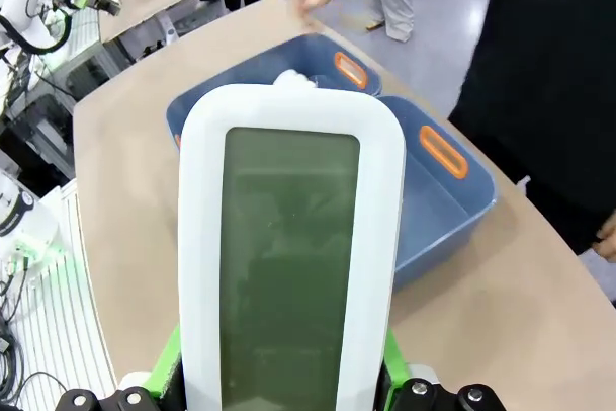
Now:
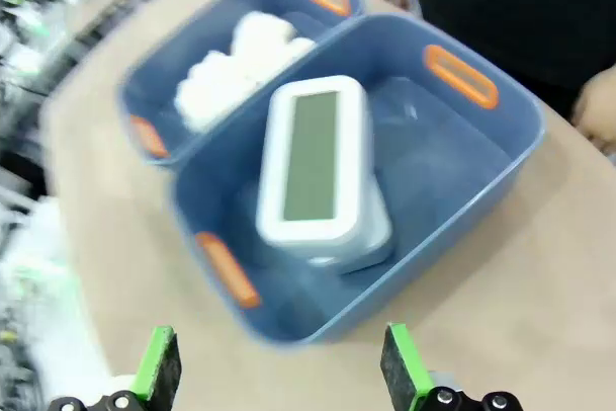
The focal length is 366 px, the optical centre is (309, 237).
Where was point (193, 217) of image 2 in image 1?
hidden
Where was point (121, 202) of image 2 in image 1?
[144, 204]
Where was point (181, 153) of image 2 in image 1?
hidden
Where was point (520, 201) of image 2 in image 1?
[474, 252]
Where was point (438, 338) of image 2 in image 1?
[399, 345]
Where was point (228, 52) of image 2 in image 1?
hidden
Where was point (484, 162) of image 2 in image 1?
[450, 219]
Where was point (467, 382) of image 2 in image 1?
hidden
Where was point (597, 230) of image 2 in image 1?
[533, 280]
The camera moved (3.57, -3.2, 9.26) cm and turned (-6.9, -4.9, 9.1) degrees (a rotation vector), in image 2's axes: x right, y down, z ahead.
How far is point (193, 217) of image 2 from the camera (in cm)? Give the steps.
In image 1: hidden, so can't triangulate
Depth ≈ 32.5 cm
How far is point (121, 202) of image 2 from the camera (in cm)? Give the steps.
In image 1: (144, 204)
Lens distortion: too large to triangulate
Depth ≈ 46.5 cm
